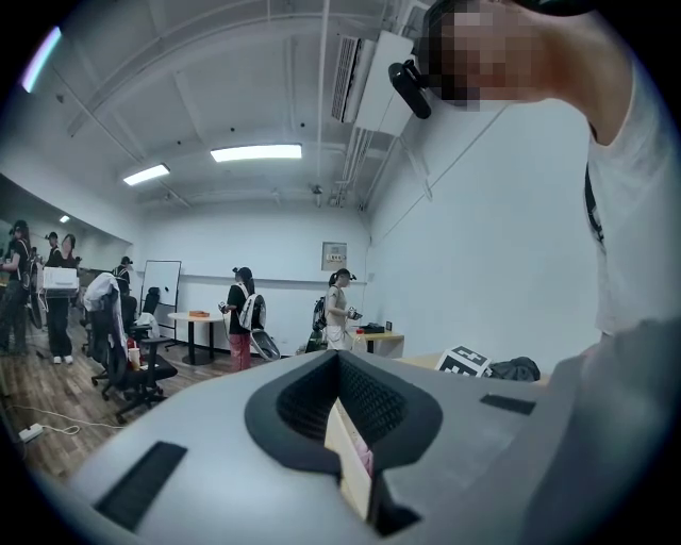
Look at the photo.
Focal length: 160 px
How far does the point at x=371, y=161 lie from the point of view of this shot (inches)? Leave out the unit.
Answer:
89.3
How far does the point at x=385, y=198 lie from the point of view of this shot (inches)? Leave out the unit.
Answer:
95.8
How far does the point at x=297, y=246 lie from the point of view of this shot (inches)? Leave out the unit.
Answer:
119.5
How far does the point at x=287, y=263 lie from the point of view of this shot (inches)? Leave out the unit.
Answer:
116.8
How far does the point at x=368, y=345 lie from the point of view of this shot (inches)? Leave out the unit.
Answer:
75.0
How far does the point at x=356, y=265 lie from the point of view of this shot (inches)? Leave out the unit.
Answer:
121.8
